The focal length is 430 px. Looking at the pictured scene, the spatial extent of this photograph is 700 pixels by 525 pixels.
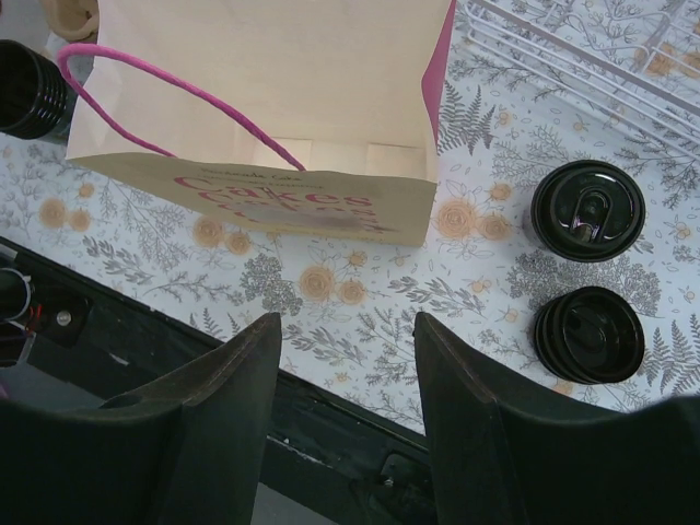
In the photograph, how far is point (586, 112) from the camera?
45.7 cm

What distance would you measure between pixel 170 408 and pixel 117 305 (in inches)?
21.19

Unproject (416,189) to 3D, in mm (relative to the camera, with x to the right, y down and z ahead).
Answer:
(36, -42, 233)

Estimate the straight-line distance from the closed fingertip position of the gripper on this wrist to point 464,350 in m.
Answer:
0.05

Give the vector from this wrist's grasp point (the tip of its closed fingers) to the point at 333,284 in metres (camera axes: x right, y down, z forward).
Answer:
(-0.018, 0.001, 0.344)

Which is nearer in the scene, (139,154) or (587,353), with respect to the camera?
(139,154)

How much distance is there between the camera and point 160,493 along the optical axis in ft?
0.20

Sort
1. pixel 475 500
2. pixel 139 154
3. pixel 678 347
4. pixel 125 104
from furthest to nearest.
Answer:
pixel 678 347 > pixel 125 104 > pixel 139 154 > pixel 475 500

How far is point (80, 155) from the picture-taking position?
0.24 meters

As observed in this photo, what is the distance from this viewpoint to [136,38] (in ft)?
0.84

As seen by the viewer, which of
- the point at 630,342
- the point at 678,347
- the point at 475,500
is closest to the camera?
the point at 475,500

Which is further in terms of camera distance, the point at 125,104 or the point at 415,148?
the point at 415,148

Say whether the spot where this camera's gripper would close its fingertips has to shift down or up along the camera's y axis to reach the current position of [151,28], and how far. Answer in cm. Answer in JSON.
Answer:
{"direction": "up", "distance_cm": 16.5}

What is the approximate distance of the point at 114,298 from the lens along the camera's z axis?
0.54 meters

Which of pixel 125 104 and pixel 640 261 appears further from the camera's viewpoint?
pixel 640 261

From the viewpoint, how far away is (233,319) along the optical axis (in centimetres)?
51.0

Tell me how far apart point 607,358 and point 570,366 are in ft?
0.15

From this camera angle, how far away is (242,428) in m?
0.10

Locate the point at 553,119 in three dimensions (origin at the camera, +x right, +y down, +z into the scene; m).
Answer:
(0.220, -0.160, 0.461)

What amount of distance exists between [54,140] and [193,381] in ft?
1.67

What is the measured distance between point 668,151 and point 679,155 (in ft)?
0.04

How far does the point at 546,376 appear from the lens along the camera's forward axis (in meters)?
0.46

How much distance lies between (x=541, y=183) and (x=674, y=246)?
189 mm

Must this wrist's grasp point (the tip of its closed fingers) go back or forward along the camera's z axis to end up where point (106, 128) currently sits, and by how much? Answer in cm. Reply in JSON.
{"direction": "forward", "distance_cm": 9.3}

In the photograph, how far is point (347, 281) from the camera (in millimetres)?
491

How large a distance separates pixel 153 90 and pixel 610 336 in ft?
1.45

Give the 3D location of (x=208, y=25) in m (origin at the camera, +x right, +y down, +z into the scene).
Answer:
(-0.092, -0.156, 0.275)
